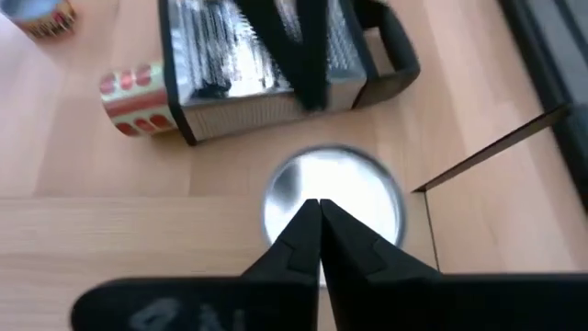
Does the can at (x=133, y=92) appear on the left or right relative to the tool tip? Left
Would the gripper still be short of the can at (x=133, y=92) after advancing 36cm in the direction it points? (Y/N) N
